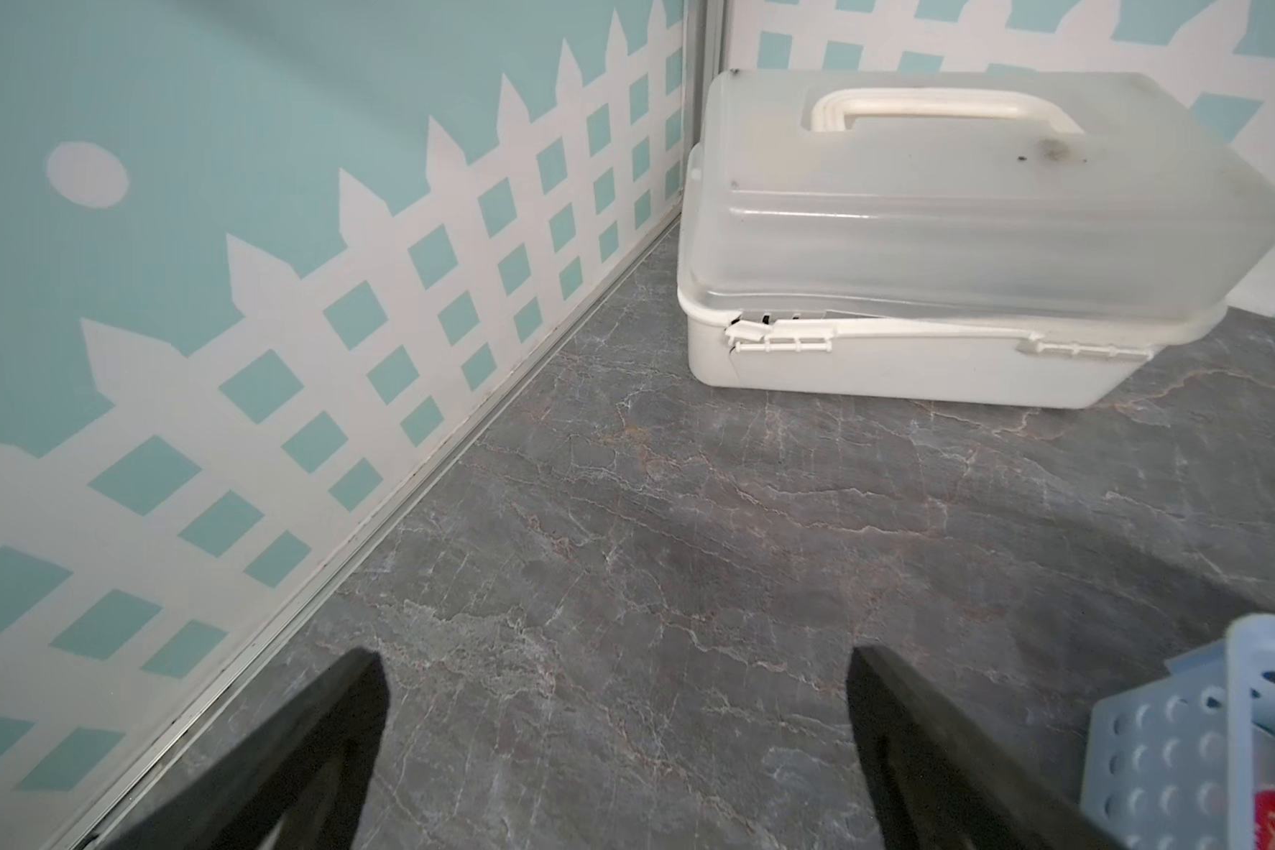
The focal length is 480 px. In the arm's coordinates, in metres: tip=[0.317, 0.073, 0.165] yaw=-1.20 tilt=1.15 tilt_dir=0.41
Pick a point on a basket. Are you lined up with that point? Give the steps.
Basket: pixel (1170, 788)
Going straight down, the gripper lands at: (638, 760)
Error right in the picture: about 0.177 m
Error up in the picture: about -0.014 m
Picture right, in the arm's axes = (cos(yaw), sin(yaw)) = (cos(-1.20), sin(-1.20)) = (0.362, -0.932)
Picture up, in the arm's axes = (-sin(yaw), cos(yaw)) = (0.932, 0.362)
Move = error right * picture right + error up * picture up = 0.177 * (0.362, -0.932) + (-0.014) * (0.932, 0.362) = (0.051, -0.170) m
New position = tip + move = (0.317, 0.073) + (0.051, -0.170) = (0.368, -0.097) m
Distance to move = sqrt(0.051^2 + (-0.170)^2) = 0.177 m
Lined up (within 0.02 m)? 0.177 >= 0.02, so no
